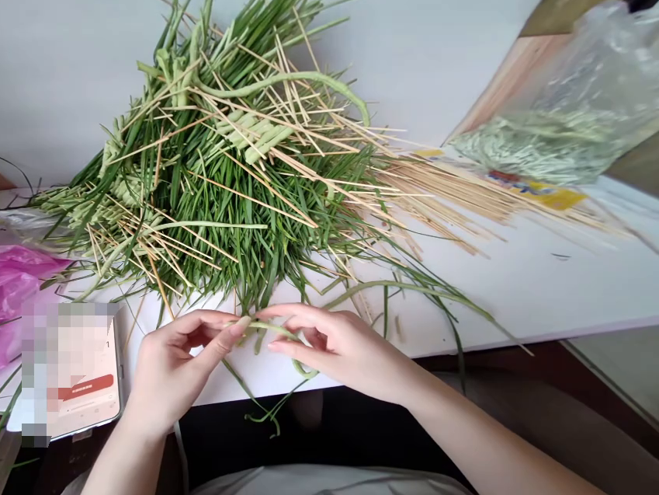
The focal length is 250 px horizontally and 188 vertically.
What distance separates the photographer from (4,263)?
0.770 feet

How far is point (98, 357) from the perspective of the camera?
8.32 inches

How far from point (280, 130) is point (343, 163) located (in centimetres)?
13.4

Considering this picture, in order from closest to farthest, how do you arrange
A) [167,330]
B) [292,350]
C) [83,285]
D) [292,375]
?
[167,330], [292,350], [292,375], [83,285]

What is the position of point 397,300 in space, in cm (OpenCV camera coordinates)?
(8.4, 9.5, 36.2)

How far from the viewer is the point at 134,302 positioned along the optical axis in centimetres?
27.4

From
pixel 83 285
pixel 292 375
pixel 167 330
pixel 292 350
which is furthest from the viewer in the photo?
pixel 83 285

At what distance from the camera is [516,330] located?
357 mm

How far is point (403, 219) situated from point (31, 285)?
58.7 cm

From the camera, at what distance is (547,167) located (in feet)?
1.978

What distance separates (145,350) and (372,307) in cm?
27.0

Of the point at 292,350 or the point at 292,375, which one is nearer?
the point at 292,350

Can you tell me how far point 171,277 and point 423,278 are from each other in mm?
361

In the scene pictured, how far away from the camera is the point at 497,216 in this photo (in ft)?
1.731

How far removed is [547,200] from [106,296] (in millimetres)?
759

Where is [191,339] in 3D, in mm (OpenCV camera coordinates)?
(-131, 118, 208)

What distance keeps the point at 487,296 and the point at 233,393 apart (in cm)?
35.4

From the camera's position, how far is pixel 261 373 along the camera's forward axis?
0.254 m

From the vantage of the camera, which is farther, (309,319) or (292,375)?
(292,375)

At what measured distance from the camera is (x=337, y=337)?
202 millimetres

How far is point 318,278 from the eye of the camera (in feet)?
1.185

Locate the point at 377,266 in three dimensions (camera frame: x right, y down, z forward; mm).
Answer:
(65, 38, 402)
